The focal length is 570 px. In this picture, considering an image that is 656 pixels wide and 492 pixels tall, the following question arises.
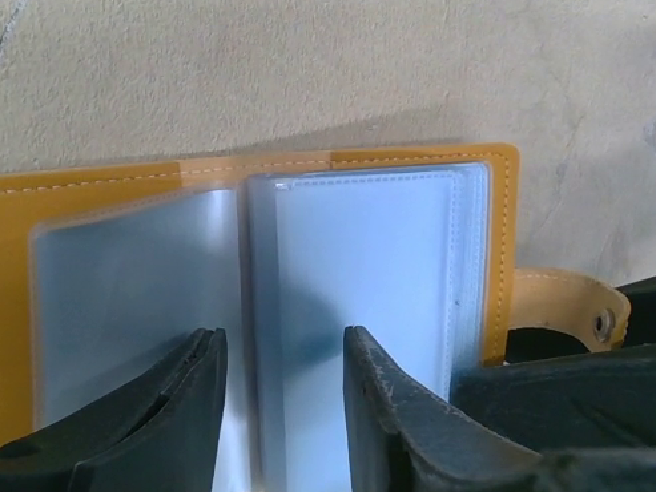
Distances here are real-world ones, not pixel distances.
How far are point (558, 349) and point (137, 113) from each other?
6.19 inches

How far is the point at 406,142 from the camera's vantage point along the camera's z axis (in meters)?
0.183

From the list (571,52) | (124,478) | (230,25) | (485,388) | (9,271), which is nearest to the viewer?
(124,478)

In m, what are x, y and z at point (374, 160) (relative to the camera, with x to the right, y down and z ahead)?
(0.014, -0.026, 0.175)

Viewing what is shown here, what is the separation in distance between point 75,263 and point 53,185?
18mm

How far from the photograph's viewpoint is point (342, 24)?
16.1 centimetres

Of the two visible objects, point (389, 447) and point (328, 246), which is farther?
point (328, 246)

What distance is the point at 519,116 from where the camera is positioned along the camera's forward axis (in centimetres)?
21.3

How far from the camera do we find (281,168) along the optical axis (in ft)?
0.512

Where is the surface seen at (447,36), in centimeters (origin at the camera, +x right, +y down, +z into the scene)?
(3.9, -6.8, 18.5)

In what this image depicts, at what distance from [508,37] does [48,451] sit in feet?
0.631

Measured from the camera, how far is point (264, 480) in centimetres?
16.1

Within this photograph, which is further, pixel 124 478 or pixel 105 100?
pixel 105 100

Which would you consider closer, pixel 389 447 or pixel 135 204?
pixel 389 447

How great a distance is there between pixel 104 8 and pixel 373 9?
77 mm

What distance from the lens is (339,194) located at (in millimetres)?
145

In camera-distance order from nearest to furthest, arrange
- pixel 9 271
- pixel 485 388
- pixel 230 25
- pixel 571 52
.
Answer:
pixel 9 271 → pixel 230 25 → pixel 485 388 → pixel 571 52

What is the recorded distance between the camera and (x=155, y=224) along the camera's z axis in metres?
0.134

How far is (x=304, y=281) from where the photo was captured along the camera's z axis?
146 mm

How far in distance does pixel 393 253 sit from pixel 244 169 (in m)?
0.046

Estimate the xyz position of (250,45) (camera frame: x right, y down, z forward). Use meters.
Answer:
(-0.020, -0.051, 0.146)

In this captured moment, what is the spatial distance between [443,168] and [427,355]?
55mm

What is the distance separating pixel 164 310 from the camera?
13.8 centimetres
